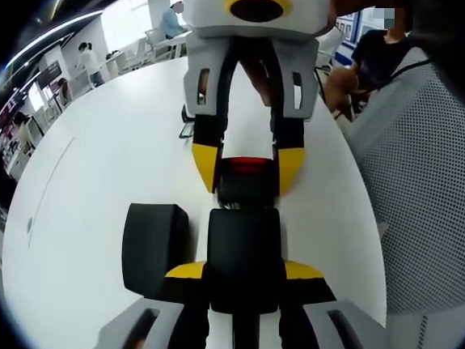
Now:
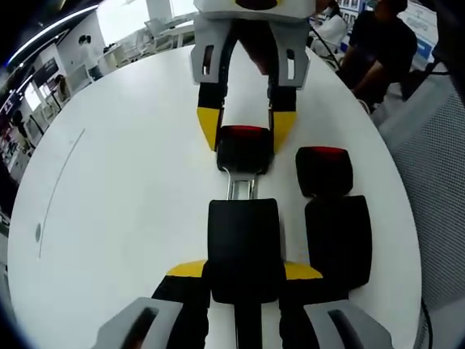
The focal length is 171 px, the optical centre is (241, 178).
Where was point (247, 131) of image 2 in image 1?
moved
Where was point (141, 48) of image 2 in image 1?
[142, 56]
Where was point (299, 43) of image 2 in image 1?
moved
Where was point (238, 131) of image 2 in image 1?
moved
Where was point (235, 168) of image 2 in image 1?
moved
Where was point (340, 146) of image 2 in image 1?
hidden
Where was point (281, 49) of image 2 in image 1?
moved
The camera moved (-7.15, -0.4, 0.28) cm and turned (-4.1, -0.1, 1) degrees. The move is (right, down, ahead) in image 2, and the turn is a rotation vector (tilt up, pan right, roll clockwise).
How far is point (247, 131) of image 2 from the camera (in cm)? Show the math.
In image 1: it moved, so can't triangulate
Depth by eye ≈ 16.6 cm
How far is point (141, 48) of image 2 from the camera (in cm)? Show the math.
In image 1: (142, 56)
Lens distortion: too large to triangulate
Depth by eye ≈ 194.9 cm
